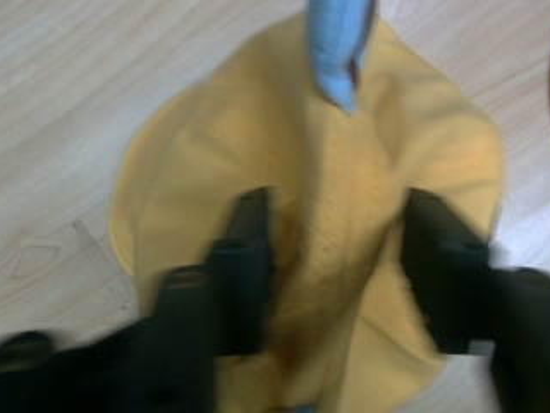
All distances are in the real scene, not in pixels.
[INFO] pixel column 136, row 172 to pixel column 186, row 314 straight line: 17 centimeters
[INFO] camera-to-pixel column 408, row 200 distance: 9 centimeters
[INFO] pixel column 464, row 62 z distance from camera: 21 centimeters
